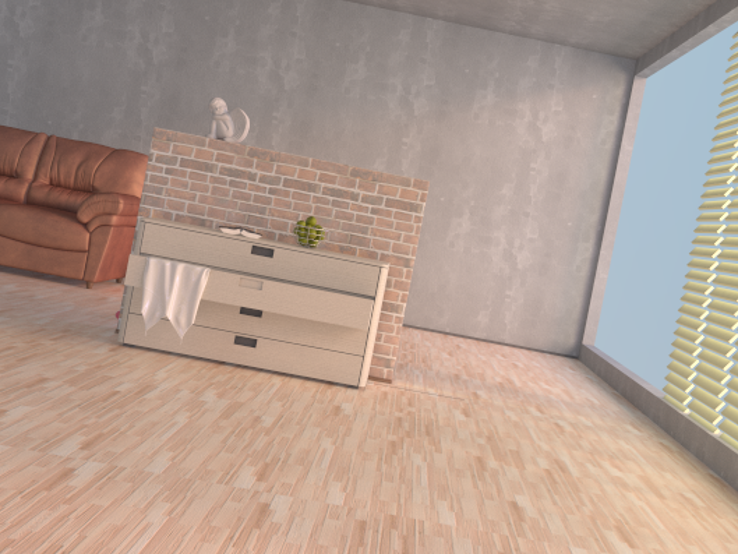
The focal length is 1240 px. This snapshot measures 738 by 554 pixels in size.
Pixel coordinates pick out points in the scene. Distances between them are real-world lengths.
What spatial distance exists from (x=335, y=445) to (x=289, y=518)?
44.4 inches

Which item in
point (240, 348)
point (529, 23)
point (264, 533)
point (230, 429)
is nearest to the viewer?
point (264, 533)

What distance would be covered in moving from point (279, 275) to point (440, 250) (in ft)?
13.8

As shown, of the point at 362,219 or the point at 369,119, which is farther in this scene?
the point at 369,119

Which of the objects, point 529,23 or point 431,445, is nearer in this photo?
point 431,445

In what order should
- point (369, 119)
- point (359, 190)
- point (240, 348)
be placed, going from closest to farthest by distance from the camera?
point (240, 348)
point (359, 190)
point (369, 119)

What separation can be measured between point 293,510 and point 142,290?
2.50 metres

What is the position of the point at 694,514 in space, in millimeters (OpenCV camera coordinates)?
(1157, 847, 4328)

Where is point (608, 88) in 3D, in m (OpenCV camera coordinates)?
(1.94, -1.52, 9.87)

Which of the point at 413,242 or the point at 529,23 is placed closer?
the point at 413,242

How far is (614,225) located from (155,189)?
4606 mm

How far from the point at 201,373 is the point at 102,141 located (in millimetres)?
4908

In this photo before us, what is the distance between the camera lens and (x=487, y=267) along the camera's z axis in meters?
9.97

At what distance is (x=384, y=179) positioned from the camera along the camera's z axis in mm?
6324

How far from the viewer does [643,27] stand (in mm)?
8437

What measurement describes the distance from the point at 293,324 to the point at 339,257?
38 centimetres

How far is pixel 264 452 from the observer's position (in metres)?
4.09

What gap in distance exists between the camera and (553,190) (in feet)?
32.5

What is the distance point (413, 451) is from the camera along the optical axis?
4.58m

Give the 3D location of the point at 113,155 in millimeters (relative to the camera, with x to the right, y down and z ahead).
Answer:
(-1820, -871, 9084)

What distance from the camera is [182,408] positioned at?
4.63 metres

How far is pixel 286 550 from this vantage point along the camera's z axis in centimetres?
300

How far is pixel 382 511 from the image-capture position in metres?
3.56
